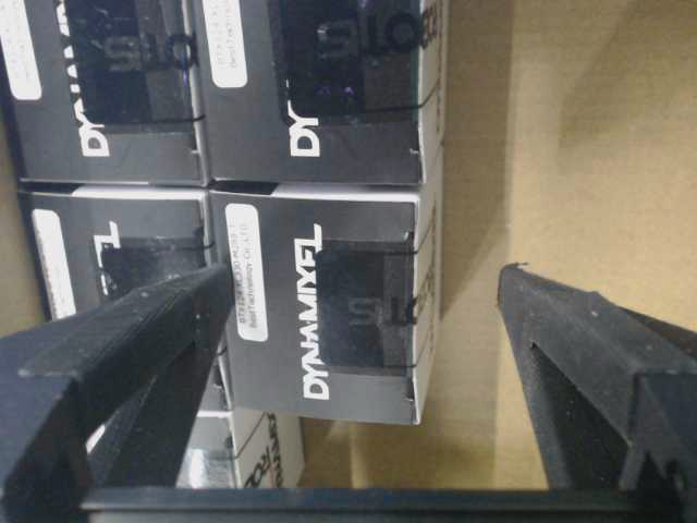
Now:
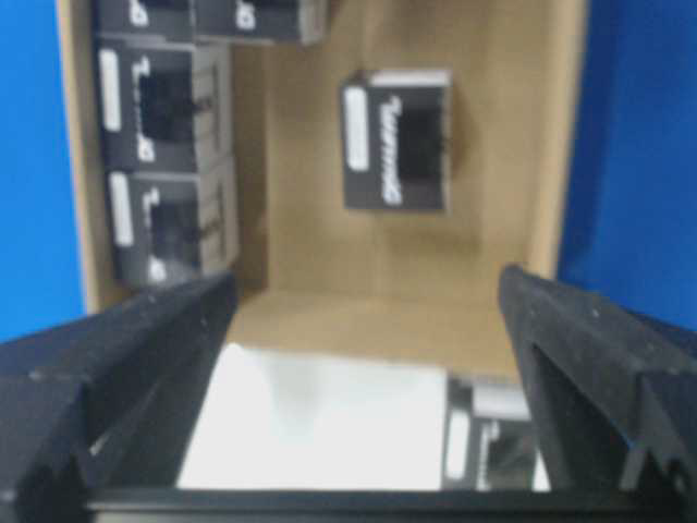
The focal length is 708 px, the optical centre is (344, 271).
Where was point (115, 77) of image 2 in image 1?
[65, 247]
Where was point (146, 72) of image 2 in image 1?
[118, 236]
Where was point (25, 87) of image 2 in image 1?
out of view
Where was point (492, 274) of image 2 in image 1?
out of view
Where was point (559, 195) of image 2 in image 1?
out of view
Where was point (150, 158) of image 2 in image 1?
hidden
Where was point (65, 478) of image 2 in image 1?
on the gripper
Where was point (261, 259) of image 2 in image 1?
[341, 472]
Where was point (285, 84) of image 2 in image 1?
hidden
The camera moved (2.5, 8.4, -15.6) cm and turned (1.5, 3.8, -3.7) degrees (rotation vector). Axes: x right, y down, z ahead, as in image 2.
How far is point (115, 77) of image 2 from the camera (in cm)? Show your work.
Same point in image 1: (65, 247)
Lens distortion: small
Without the rotation = (65, 247) rotated by (-1.5, -3.8, 3.7) degrees = (11, 245)
Parallax in y = 245 - 77 = 168 px
Pixels from centre = 245 - 271 = -26 px
Depth = (focal length × move down - pixels from centre × move ahead) / parallax = (708 × 8.4 - (-26) × (-15.6)) / 168 = (5947.2 - 405.6) / 168 = 5541.6 / 168 = 33.0 cm
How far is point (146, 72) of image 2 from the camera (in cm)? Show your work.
Same point in image 1: (118, 236)
Lens distortion: small
Without the rotation = (118, 236) rotated by (-1.5, -3.8, 3.7) degrees = (68, 238)
Parallax in y = 238 - 72 = 166 px
Pixels from centre = 238 - 271 = -33 px
Depth = (focal length × move down - pixels from centre × move ahead) / parallax = (708 × 8.4 - (-33) × (-15.6)) / 166 = (5947.2 - 514.8) / 166 = 5432.4 / 166 = 32.7 cm
